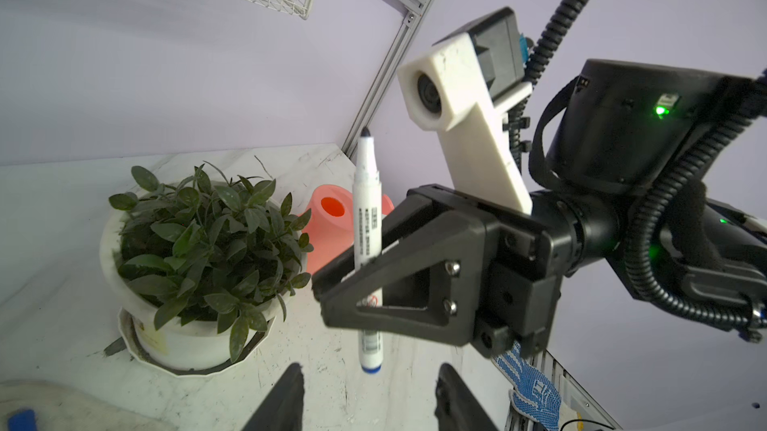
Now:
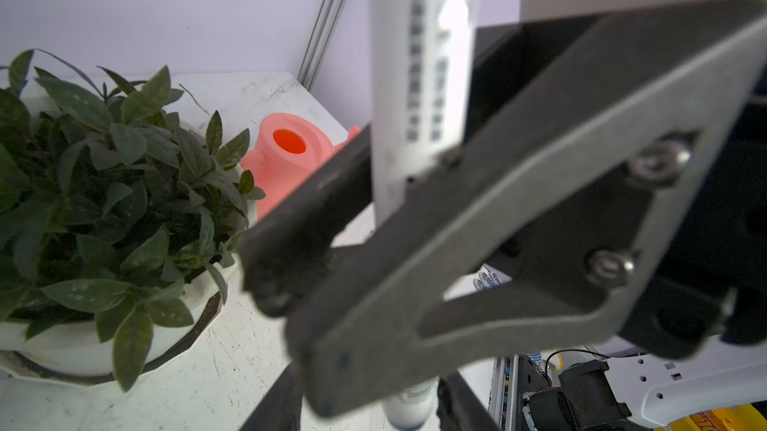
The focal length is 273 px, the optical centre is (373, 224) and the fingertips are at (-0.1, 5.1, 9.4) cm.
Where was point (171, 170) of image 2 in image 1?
[262, 232]
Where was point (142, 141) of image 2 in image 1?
[256, 218]
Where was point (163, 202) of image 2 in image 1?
[252, 250]
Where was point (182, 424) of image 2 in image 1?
[231, 420]
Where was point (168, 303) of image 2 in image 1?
[255, 314]
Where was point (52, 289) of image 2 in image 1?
[208, 297]
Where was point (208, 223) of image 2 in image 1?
[280, 266]
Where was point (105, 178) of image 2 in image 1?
[230, 236]
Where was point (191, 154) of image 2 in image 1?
[276, 223]
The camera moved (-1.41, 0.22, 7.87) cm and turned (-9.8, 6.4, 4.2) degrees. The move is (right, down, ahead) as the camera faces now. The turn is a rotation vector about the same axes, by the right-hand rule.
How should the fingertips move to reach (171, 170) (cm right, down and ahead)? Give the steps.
In image 1: (262, 232)
Lens distortion: small
With the camera's turn undone = (262, 232) rotated by (9.8, -6.4, -4.2) degrees = (223, 194)
Disparity in x = 223 - 171 = 52 px
Pixels from centre = 223 - 373 = -150 px
Depth = (focal length * move right - pixels from centre * move ahead) / disparity = (273 * (-1.41) - (-150) * 7.87) / 52 = (-384.93 - (-1180.5)) / 52 = 795.57 / 52 = 15.3 cm
Right of the camera = (x - centre x) * depth / focal length = (171 - 373) * 15.3 / 273 = -11.3 cm
Down from the camera = (y - centre y) * depth / focal length = (170 - 224) * 15.3 / 273 = -3.0 cm
From the fingertips = (right, down, depth) - fingertips = (-11.3, -3.0, 15.3) - (-0.1, 5.1, 9.4) = (-11.2, -8.1, 5.9) cm
If I closed now, would that point be between the fingertips? no
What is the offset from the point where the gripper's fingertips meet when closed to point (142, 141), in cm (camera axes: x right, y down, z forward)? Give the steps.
In image 1: (256, 218)
Lens distortion: small
With the camera's turn undone = (256, 218) rotated by (9.8, -6.4, -4.2) degrees = (214, 179)
Disparity in x = 214 - 142 = 72 px
Pixels from centre = 214 - 373 = -159 px
Depth = (focal length * move right - pixels from centre * move ahead) / disparity = (273 * (-1.41) - (-159) * 7.87) / 72 = (-384.93 - (-1251.33)) / 72 = 866.4 / 72 = 12.0 cm
Right of the camera ~ -10.2 cm
Down from the camera ~ -3.4 cm
From the fingertips = (right, down, depth) - fingertips = (-10.2, -3.4, 12.0) - (-0.1, 5.1, 9.4) = (-10.1, -8.5, 2.6) cm
If I closed now, would that point be between the fingertips? no
